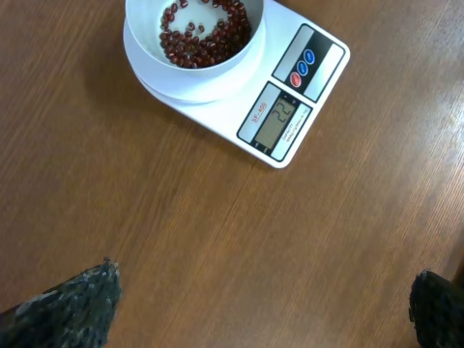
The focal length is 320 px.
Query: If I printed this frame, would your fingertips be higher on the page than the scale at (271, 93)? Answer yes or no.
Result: No.
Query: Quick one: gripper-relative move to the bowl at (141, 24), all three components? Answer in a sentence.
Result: It's 118 mm left, 70 mm up and 246 mm forward.
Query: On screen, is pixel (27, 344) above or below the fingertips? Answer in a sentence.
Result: Pixel (27, 344) appears below the fingertips in the image.
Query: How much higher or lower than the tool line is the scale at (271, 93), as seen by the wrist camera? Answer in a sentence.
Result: You need 4 mm up.
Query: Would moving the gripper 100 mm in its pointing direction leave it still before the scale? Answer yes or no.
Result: Yes.
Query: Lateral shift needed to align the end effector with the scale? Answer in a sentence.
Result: I'd say 1 mm right.
